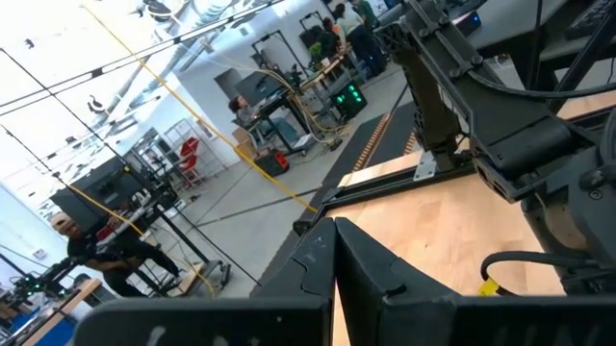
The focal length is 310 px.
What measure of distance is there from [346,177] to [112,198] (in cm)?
233.8

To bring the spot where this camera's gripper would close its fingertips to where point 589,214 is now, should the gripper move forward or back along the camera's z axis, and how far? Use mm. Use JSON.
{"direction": "forward", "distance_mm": 84}

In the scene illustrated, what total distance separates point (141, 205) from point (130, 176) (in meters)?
0.268

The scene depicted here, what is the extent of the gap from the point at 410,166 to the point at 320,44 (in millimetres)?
5088

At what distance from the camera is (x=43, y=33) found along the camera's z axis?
3793mm

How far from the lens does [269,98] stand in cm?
486.5

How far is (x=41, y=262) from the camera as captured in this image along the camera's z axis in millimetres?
3663

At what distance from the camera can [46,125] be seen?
4.106m

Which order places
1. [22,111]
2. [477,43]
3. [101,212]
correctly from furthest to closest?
[22,111], [101,212], [477,43]

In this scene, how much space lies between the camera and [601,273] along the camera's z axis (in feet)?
0.753

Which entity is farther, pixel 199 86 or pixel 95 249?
pixel 199 86

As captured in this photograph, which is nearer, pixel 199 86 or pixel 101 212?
pixel 101 212

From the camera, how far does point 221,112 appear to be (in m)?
5.701

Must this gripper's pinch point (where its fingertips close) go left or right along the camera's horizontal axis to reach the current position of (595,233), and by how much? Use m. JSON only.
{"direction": "right", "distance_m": 0.165}

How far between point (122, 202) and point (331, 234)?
2981 mm

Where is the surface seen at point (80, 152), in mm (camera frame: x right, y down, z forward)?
(-3253, -333, 4356)

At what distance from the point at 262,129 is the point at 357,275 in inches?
204.54

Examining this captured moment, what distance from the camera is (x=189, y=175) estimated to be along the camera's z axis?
5617mm

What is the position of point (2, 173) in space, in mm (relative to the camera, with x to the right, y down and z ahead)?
(-3702, -29, 3705)

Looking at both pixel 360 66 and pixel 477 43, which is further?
pixel 360 66

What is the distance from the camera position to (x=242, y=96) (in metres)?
4.730

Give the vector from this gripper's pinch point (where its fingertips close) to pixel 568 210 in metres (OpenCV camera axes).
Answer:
(0.160, 0.004, 0.094)

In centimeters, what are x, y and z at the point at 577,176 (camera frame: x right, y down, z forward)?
(17.5, 0.0, 20.2)

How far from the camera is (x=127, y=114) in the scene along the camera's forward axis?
4.972 metres

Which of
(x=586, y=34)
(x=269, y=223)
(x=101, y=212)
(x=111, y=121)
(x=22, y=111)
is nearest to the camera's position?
(x=586, y=34)

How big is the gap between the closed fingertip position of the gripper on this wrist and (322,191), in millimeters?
3167

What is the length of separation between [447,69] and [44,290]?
9.743ft
